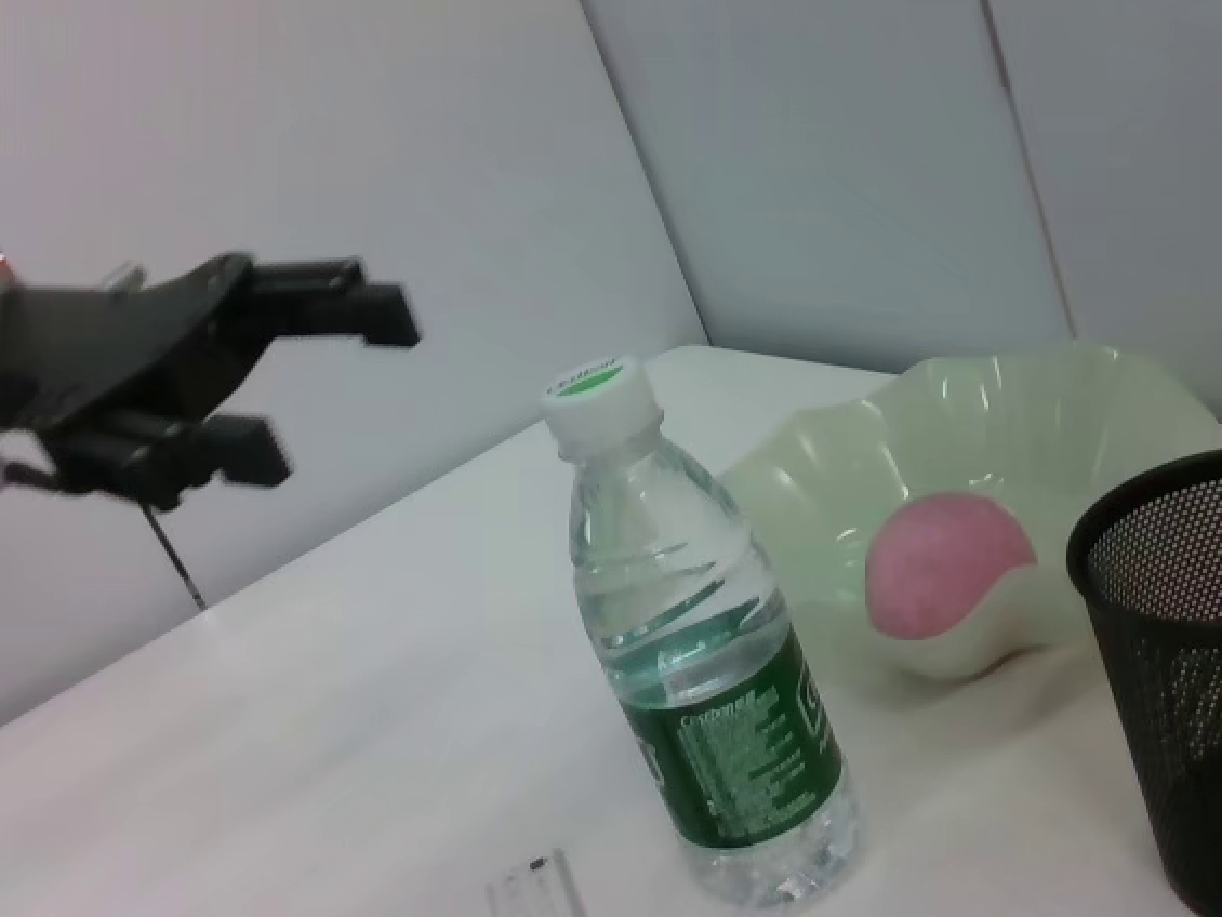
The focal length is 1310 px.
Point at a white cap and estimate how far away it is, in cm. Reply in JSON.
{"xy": [598, 403], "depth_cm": 36.1}
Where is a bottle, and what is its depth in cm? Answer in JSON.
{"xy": [684, 615], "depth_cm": 37.8}
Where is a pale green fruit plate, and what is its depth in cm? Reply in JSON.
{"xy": [1041, 431], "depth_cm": 59.0}
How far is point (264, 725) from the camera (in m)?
0.657
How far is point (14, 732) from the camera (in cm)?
75.6
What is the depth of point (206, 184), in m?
0.807
